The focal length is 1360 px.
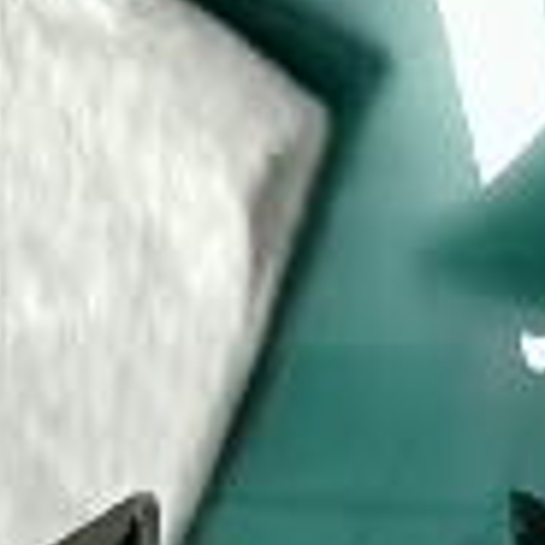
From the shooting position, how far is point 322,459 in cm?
18.6

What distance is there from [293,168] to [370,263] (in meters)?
0.015

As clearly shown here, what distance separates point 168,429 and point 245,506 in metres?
0.016

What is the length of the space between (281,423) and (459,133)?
0.051 metres

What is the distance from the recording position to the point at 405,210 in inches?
6.52

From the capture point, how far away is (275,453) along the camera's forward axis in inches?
7.47

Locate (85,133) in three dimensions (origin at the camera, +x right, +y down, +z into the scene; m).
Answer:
(-0.025, -0.018, 0.180)

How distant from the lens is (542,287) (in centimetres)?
16.1

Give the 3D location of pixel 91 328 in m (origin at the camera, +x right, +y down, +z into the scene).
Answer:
(-0.026, 0.008, 0.193)

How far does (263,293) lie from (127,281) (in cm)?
2.1

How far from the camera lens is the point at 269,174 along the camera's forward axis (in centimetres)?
16.9

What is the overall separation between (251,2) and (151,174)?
27mm

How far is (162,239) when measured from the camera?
0.594ft

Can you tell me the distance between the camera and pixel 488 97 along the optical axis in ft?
0.510

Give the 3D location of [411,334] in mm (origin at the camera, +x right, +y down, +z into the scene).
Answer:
(18, 8, 172)

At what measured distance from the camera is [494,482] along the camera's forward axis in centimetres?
17.5

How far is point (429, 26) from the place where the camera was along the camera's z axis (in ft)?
0.510

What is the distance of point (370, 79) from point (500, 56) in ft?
0.054
